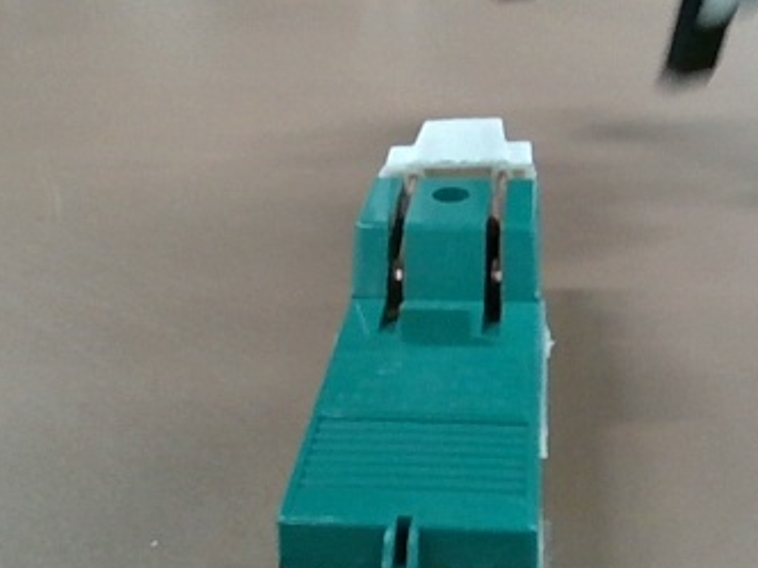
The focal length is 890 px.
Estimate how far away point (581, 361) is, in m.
0.23
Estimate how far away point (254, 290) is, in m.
0.27
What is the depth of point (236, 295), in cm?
26.6
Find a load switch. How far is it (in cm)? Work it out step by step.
Location: (428, 420)
Endpoints: (323, 380), (546, 384)
Size in the image = sqrt((546 - 323)^2 + (384 - 380)^2) = 223 px
True size: about 4.4 cm
Distance from the camera = focal length * true size / size in the image = 890 * 4.4 / 223 = 17.6 cm
